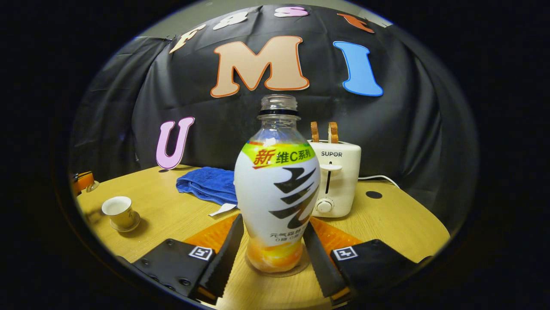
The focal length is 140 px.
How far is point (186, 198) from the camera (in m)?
0.34
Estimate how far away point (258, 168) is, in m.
0.08
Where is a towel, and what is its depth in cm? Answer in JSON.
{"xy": [207, 181], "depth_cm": 41.2}
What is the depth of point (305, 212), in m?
0.09
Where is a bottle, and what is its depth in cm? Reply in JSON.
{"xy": [277, 170], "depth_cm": 7.9}
